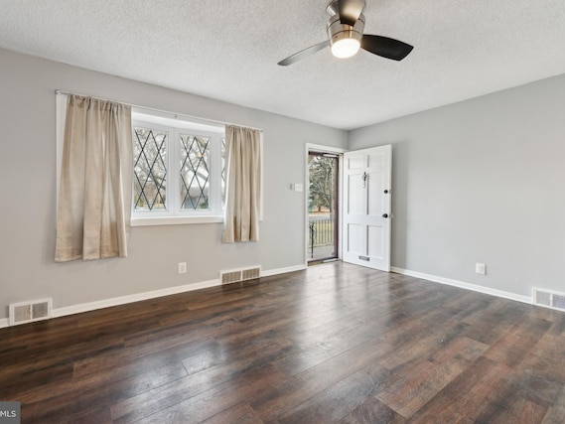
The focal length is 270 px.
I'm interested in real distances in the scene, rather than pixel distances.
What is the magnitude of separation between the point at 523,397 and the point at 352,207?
3552 mm

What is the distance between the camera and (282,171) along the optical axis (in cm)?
431

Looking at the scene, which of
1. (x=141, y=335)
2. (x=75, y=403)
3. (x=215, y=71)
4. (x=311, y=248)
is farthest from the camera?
(x=311, y=248)

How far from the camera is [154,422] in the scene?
1371 millimetres

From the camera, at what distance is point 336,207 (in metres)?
5.43

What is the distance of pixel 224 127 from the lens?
12.0 feet

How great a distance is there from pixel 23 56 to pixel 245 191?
265 centimetres

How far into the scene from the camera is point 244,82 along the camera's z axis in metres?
3.08

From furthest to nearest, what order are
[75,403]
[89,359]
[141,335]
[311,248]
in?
[311,248] → [141,335] → [89,359] → [75,403]

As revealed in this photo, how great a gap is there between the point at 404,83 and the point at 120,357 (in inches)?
153

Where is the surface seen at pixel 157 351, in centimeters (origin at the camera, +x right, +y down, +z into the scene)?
(-99, 110, 204)

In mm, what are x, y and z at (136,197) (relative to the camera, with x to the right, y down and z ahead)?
(-1791, -182, 3151)

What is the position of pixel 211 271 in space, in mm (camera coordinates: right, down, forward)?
(-995, 822, 3610)

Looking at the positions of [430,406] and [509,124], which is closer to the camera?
[430,406]

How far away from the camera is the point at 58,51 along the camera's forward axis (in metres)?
2.35

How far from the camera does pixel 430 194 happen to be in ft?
13.5

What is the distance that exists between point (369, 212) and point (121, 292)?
3.92m

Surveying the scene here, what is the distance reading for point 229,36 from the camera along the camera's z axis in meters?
2.20

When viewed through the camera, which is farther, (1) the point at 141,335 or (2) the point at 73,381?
(1) the point at 141,335

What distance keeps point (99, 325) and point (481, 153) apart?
15.9 ft

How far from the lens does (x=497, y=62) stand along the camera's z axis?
271 cm

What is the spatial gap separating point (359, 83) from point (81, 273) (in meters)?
3.74
